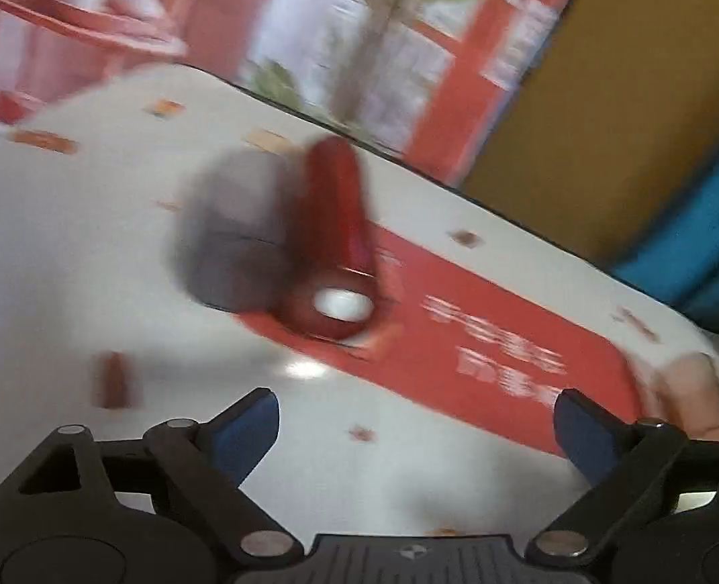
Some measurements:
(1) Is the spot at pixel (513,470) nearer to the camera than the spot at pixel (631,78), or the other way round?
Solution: The spot at pixel (513,470).
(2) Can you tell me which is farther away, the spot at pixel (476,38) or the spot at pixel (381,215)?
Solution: The spot at pixel (476,38).
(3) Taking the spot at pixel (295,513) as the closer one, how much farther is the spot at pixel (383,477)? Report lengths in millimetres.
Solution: 35 mm.
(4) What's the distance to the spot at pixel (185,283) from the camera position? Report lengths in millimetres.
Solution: 304 mm.
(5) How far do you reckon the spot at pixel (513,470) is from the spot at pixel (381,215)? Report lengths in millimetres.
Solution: 259 mm.
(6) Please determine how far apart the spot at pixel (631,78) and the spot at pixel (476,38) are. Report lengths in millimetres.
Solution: 228 mm.
